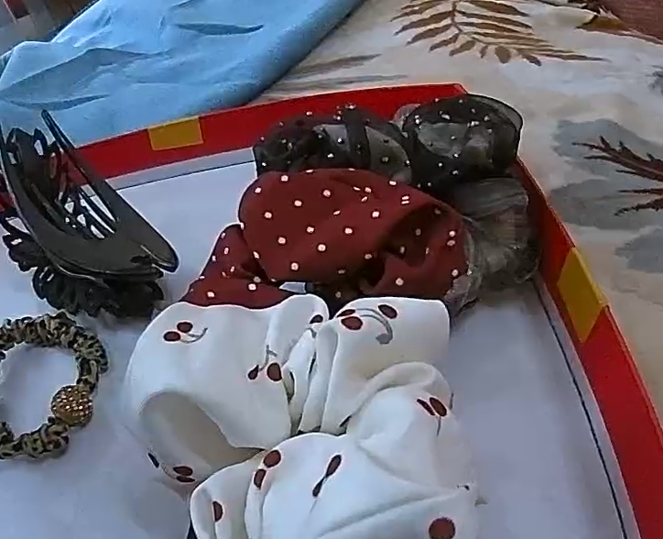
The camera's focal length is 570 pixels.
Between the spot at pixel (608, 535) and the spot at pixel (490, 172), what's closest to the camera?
The spot at pixel (608, 535).
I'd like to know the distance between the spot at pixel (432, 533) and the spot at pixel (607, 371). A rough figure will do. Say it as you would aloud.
Ten centimetres.
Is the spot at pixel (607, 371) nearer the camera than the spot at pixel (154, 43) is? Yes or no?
Yes.
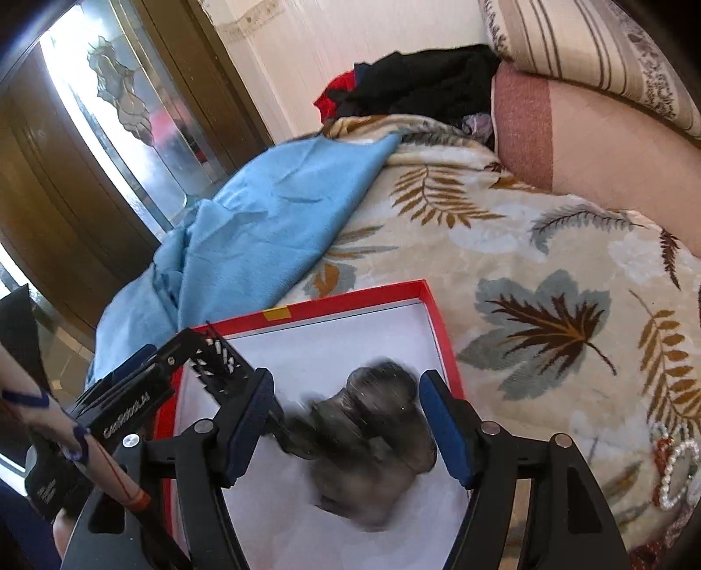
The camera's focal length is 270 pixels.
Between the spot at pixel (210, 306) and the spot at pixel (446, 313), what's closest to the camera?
The spot at pixel (446, 313).
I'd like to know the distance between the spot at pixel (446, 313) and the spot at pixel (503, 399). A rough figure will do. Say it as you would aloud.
Nine centimetres.
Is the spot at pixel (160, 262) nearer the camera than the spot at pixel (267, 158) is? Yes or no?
Yes.
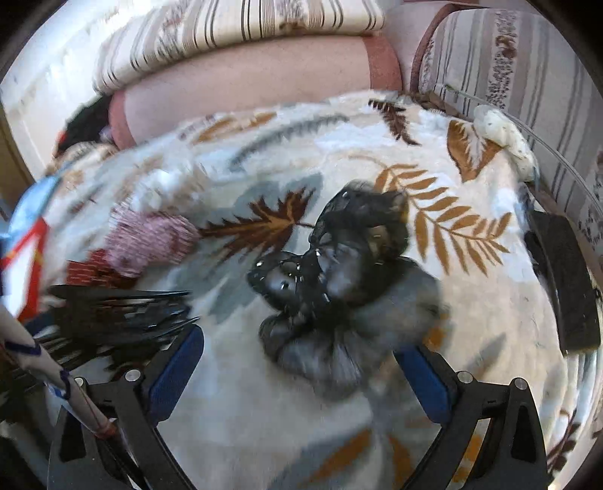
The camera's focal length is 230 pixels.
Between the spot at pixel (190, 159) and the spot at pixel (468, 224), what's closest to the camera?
The spot at pixel (468, 224).
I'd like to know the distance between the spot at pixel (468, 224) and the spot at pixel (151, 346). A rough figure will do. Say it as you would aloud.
Twenty-eight centimetres.
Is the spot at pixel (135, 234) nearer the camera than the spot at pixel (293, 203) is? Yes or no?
Yes.
